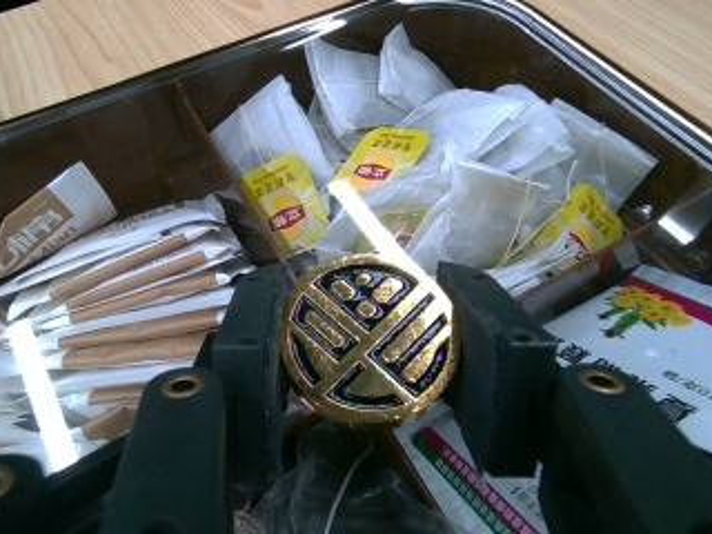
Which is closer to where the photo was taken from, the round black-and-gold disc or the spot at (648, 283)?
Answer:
round black-and-gold disc
